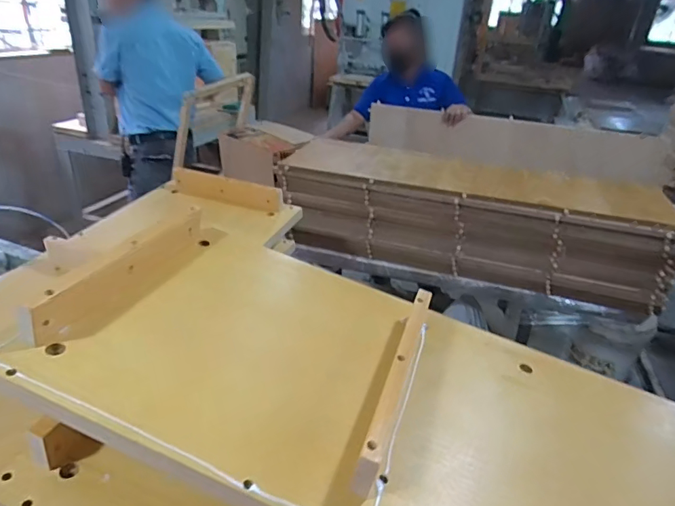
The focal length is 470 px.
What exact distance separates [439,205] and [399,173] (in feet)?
0.521

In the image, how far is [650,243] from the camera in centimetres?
118.1

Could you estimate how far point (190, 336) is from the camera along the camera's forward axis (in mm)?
616

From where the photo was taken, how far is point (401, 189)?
4.462 ft

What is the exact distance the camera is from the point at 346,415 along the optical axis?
1.746ft

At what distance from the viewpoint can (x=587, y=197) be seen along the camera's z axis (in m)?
1.299

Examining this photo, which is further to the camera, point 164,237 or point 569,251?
point 569,251

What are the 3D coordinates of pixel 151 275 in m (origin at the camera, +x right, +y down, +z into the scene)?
(-0.259, 0.031, 0.656)

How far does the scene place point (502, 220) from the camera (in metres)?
1.287

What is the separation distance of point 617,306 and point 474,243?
1.444 ft

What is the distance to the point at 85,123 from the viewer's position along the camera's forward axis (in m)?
2.496

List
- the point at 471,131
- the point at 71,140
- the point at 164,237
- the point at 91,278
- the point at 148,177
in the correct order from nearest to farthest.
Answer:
the point at 91,278
the point at 164,237
the point at 471,131
the point at 148,177
the point at 71,140

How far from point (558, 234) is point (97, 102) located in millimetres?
2304

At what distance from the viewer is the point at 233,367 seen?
0.575 meters

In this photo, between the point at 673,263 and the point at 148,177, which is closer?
the point at 673,263

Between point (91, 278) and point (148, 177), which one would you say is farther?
point (148, 177)

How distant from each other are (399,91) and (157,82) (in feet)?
3.412

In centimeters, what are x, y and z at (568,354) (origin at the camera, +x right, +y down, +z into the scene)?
(103.5, 45.3, 206.2)

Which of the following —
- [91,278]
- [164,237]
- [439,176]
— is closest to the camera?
[91,278]

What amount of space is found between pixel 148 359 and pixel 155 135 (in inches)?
67.91

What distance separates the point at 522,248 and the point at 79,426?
1170 millimetres

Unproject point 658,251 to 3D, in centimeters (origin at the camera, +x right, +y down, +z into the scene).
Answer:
(82.5, -0.5, 118.2)

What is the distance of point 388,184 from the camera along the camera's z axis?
4.467 feet
